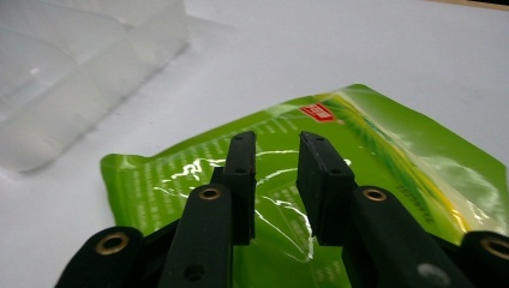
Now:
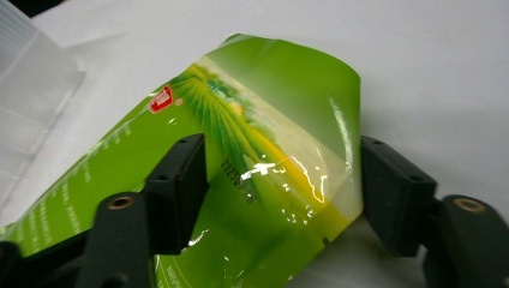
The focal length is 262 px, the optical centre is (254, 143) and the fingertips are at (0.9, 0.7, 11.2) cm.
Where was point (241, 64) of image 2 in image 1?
[384, 116]
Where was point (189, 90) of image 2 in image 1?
[347, 117]
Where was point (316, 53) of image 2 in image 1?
[458, 138]
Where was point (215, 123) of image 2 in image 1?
[382, 153]
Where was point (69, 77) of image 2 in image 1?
[180, 43]
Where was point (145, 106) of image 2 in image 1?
[306, 110]
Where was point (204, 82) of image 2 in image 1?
[360, 118]
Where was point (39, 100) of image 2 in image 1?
[154, 54]
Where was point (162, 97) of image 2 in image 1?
[322, 113]
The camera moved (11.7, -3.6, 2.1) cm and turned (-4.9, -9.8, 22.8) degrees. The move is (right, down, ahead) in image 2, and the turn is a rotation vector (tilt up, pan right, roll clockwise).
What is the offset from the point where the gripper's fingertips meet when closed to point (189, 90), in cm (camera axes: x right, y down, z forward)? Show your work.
Same point in image 1: (347, 117)
Lens distortion: small
With the camera's turn undone = (347, 117) rotated by (4.9, 9.8, -22.8) degrees = (378, 45)
Parallax in x = 378 - 189 = 189 px
Pixels from centre = 378 - 254 = 124 px
Depth = (focal length * move right - pixels from centre * move ahead) / parallax = (262 * 11.7 - 124 * 2.1) / 189 = (3065.4 - 260.4) / 189 = 2805 / 189 = 14.8 cm
Right of the camera = (x - centre x) * depth / focal length = (189 - 254) * 14.8 / 262 = -3.7 cm
Down from the camera = (y - centre y) * depth / focal length = (90 - 143) * 14.8 / 262 = -3.0 cm
From the fingertips = (right, down, depth) - fingertips = (-3.7, -3.0, 14.8) - (0.9, 0.7, 11.2) = (-4.6, -3.7, 3.6) cm
Between the fingers? no
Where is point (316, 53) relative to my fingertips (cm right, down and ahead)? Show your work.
Same point in image 1: (458, 138)
Lens distortion: small
With the camera's turn undone = (458, 138) rotated by (4.9, 9.8, -22.8) degrees = (519, 9)
Parallax in x = 519 - 316 = 203 px
Pixels from centre = 519 - 254 = 265 px
Depth = (focal length * move right - pixels from centre * move ahead) / parallax = (262 * 11.7 - 265 * 2.1) / 203 = (3065.4 - 556.5) / 203 = 2508.9 / 203 = 12.4 cm
Right of the camera = (x - centre x) * depth / focal length = (316 - 254) * 12.4 / 262 = 2.9 cm
Down from the camera = (y - centre y) * depth / focal length = (53 - 143) * 12.4 / 262 = -4.3 cm
From the fingertips = (right, down, depth) - fingertips = (2.9, -4.3, 12.4) - (0.9, 0.7, 11.2) = (2.0, -5.0, 1.2) cm
Between the fingers? no
